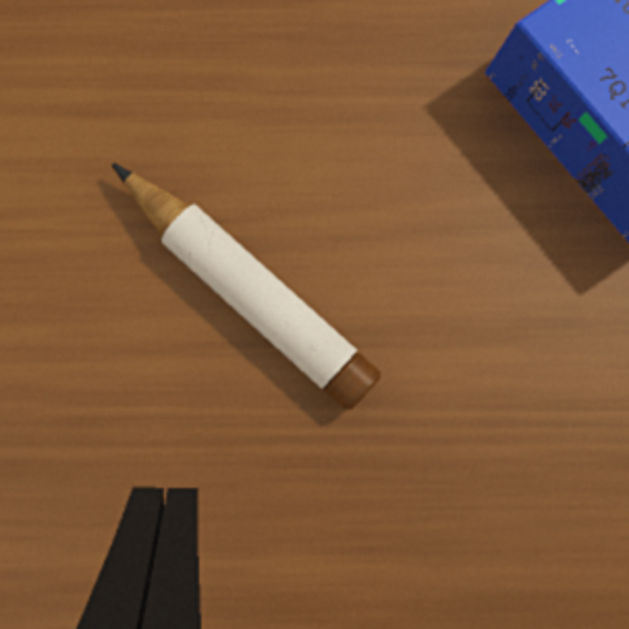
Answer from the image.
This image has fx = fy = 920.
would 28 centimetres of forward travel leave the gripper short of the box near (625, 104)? Nope
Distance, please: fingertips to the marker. 13.1 centimetres
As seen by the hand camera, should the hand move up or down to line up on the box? Up
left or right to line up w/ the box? Right
